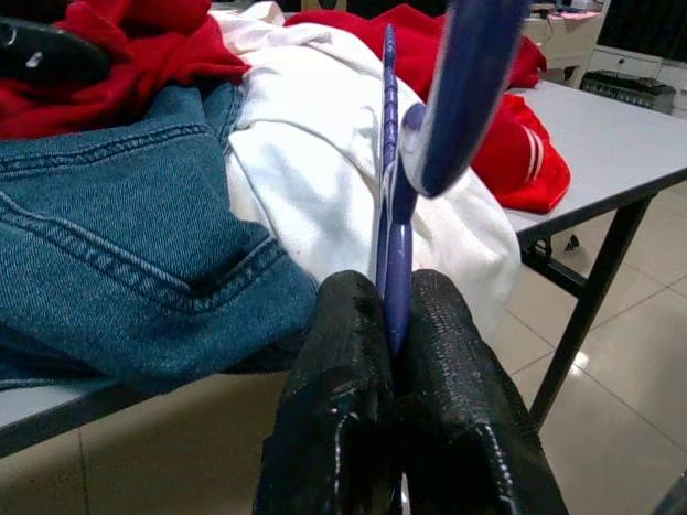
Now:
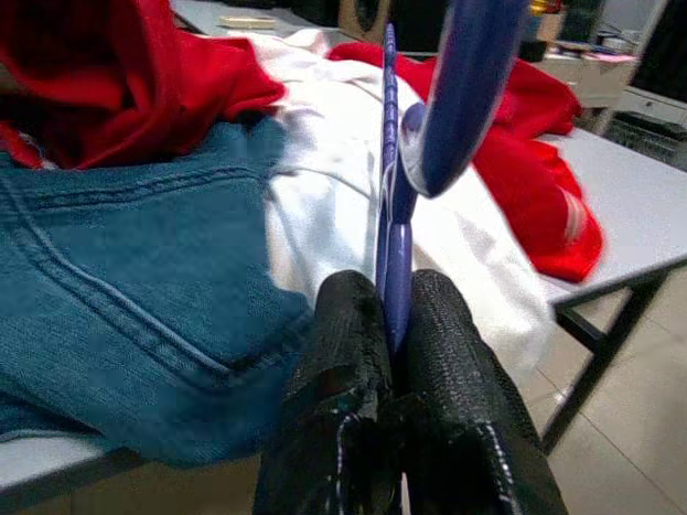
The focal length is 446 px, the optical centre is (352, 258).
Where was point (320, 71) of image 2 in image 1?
[275, 37]
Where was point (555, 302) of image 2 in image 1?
[522, 232]
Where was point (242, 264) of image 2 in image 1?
[195, 194]
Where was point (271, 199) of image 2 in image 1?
[232, 151]
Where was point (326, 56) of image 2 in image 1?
[282, 25]
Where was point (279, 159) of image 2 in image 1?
[238, 117]
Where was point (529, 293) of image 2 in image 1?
[496, 225]
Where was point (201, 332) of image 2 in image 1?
[158, 254]
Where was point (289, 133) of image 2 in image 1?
[246, 94]
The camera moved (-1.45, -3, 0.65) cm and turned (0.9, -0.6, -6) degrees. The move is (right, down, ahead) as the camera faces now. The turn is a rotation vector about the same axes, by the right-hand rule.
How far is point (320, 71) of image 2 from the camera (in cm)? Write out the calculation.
Match in image 1: (275, 37)
Lens distortion: small
With the camera's turn undone = (275, 37) rotated by (-0.9, 0.6, 6) degrees = (303, 39)
Disparity in y = 39 − 71 = -32 px
Pixels from centre = 39 − 258 = -219 px
Depth = (focal length × move down − pixels from centre × move ahead) / disparity = (446 × (-3) − (-219) × 0.65) / (-32) = (-1338 − (-142.35)) / (-32) = -1195.65 / (-32) = 37.4 cm
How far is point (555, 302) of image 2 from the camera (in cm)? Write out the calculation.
Match in image 1: (522, 232)
Lens distortion: small
With the camera's turn undone = (522, 232) rotated by (-0.9, 0.6, 6) degrees = (529, 257)
Disparity in y = 257 − 302 = -45 px
Pixels from centre = 257 − 258 = -1 px
Depth = (focal length × move down − pixels from centre × move ahead) / disparity = (446 × (-3) − (-1) × 0.65) / (-45) = (-1338 − (-0.65)) / (-45) = -1337.35 / (-45) = 29.7 cm
